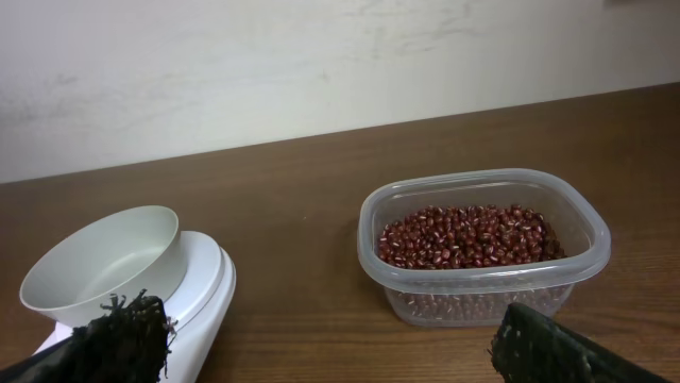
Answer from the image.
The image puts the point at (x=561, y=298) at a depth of 224 mm.
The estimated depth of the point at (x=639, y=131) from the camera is 437 mm.
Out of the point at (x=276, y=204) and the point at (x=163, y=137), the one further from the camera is the point at (x=163, y=137).
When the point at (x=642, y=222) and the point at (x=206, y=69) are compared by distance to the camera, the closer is the point at (x=642, y=222).
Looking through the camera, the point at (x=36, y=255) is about 457 mm away.
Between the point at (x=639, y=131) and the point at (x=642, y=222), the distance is 197 mm.
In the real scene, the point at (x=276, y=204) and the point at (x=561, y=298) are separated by 323 mm, point to point.
